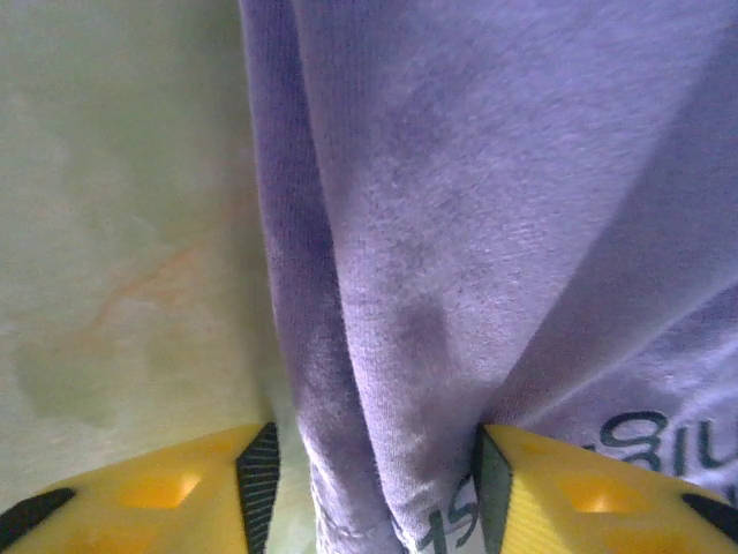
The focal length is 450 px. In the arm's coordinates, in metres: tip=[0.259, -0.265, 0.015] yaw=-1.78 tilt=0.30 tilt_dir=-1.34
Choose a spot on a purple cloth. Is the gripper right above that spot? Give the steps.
Purple cloth: at (462, 232)
Spot straight below the gripper: (374, 418)
Error right in the picture ≈ 0.015 m
Error up in the picture ≈ 0.041 m
Picture right, in the arm's axes = (cos(yaw), sin(yaw)) = (cos(-1.78), sin(-1.78)) = (-0.208, -0.978)
Picture up, in the arm's axes = (-sin(yaw), cos(yaw)) = (0.978, -0.208)
Move = error right * picture right + error up * picture up = 0.015 * (-0.208, -0.978) + 0.041 * (0.978, -0.208) = (0.037, -0.023) m
Target = tip + move = (0.259, -0.265) + (0.037, -0.023) = (0.296, -0.288) m
Distance to move = sqrt(0.037^2 + (-0.023)^2) = 0.044 m
Lined up (within 0.02 m)? 0.044 >= 0.02, so no
